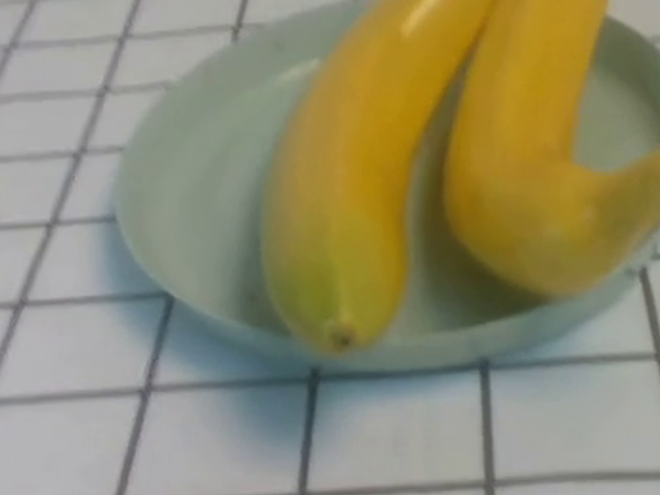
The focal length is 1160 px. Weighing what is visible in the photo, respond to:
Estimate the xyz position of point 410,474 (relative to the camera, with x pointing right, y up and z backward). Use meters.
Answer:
(0.021, -0.060, -0.306)

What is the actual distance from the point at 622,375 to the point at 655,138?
0.11m

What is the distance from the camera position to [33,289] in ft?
1.30

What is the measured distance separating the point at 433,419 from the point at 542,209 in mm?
66

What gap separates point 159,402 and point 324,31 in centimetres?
18.0

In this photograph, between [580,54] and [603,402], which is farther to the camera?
[580,54]

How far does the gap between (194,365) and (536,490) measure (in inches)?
4.50

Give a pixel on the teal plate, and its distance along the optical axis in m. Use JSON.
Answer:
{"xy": [190, 190], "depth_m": 0.415}

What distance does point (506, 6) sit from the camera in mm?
385

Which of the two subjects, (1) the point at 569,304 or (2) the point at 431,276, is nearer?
(1) the point at 569,304

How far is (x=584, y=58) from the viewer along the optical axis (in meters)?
0.37

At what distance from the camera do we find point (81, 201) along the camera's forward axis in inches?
16.84

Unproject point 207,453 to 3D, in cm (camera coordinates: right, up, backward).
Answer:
(-3.4, -5.7, -32.6)

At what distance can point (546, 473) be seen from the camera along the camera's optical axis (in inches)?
11.74

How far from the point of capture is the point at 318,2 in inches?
20.13

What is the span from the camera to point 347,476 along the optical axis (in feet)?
1.02

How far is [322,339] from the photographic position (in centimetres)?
29.8

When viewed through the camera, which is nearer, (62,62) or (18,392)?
(18,392)
